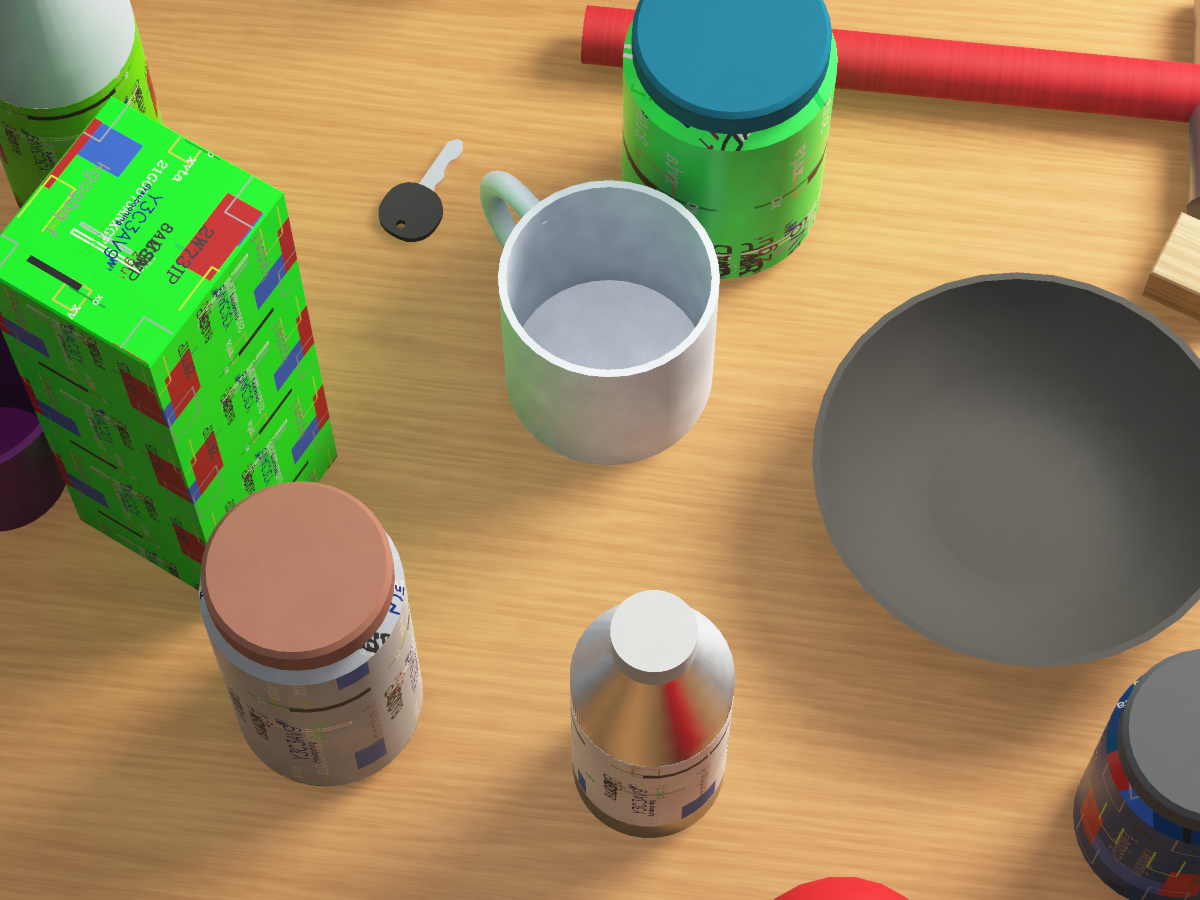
| the bottle at (x=650, y=715) range from camera | 102.5 centimetres |
| measured depth of the mug at (x=604, y=312) | 121.6 centimetres |
| the box at (x=162, y=336) depth estimate | 97.2 centimetres |
| camera depth of the jar at (x=312, y=632) | 101.3 centimetres |
| point (x=438, y=470) z-depth | 119.1 centimetres |
| estimated 3D distance, point (x=2, y=514) to the jar at (x=312, y=632) | 20.2 centimetres |
